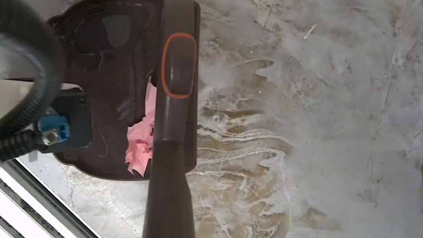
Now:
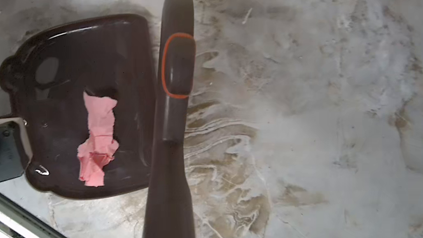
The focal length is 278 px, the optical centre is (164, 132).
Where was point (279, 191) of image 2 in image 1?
[300, 211]
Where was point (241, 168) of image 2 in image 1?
[271, 182]
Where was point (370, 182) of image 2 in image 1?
[385, 219]
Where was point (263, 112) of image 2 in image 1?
[303, 131]
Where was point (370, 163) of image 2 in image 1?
[390, 201]
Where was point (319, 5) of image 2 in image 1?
[380, 37]
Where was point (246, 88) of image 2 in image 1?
[293, 104]
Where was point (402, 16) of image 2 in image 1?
out of view
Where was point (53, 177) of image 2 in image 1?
[84, 156]
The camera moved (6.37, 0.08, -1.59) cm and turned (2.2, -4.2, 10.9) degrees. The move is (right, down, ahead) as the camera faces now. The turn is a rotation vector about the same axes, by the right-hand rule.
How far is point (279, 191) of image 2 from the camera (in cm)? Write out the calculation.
Same point in image 1: (300, 211)
Lens distortion: small, but non-square pixels can throw off triangulation
Estimated depth ≈ 32.8 cm
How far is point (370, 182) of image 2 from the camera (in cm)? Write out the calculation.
Same point in image 1: (385, 219)
Lens distortion: small, but non-square pixels can throw off triangulation
Estimated depth ≈ 33.2 cm
